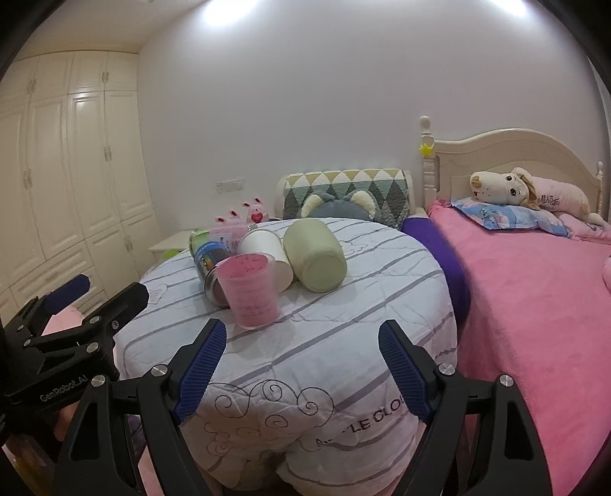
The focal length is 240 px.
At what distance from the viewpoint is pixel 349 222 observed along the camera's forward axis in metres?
0.545

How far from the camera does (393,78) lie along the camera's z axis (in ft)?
3.011

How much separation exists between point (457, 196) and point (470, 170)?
0.577 ft

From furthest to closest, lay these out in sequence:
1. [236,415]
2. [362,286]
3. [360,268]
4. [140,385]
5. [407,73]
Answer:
[407,73] > [360,268] > [362,286] > [236,415] > [140,385]

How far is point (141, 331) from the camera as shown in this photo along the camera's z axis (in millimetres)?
250

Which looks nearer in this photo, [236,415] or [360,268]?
[236,415]

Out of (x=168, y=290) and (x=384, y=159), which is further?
(x=384, y=159)

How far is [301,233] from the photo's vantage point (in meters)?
0.320

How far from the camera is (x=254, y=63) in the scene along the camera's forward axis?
1082 mm

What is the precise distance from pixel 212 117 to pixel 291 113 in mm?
595

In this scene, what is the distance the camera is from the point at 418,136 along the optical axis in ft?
3.381

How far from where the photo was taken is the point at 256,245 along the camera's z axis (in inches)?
12.77

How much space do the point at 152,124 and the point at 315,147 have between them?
1495 millimetres

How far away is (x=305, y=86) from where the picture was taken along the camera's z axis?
1.087 meters

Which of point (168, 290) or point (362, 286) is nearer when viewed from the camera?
point (362, 286)

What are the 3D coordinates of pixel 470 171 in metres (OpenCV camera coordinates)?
(0.927, -0.496, 0.977)

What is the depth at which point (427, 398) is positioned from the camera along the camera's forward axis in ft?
0.202

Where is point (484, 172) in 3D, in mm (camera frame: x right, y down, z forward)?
(929, -450, 860)

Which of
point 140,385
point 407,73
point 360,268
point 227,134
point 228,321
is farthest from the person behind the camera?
point 227,134

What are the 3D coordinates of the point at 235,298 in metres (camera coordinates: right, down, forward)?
(-0.067, 0.038, 0.233)

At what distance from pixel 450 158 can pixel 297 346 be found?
1292mm

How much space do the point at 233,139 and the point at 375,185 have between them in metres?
0.969

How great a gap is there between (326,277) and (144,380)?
23.9cm
